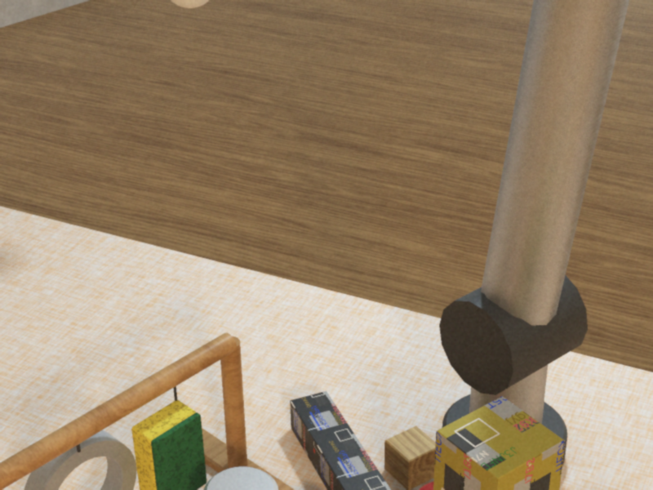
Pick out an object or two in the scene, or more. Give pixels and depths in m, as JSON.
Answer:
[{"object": "cube", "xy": [410, 457], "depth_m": 1.187}]

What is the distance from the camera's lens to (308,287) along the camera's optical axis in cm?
152.7

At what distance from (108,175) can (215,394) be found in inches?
82.34

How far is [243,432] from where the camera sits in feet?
3.92

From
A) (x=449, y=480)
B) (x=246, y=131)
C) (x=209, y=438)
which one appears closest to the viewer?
(x=449, y=480)

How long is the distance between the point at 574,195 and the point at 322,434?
1.214 ft

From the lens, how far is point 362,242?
9.903ft

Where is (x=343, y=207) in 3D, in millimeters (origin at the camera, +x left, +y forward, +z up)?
(-45, 3174, 99)

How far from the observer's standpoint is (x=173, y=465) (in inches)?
43.09

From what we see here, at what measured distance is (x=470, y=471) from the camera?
93.8 centimetres

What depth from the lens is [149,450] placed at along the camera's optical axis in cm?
107.5

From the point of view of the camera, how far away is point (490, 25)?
4.30 meters

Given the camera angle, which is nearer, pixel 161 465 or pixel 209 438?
pixel 161 465

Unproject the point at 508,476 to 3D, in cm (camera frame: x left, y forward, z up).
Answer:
(-14.1, 91.8, -17.8)

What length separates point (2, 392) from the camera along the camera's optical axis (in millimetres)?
1349

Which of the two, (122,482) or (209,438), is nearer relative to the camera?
(122,482)

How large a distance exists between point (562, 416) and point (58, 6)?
3593 millimetres

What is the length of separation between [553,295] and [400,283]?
174.6 centimetres
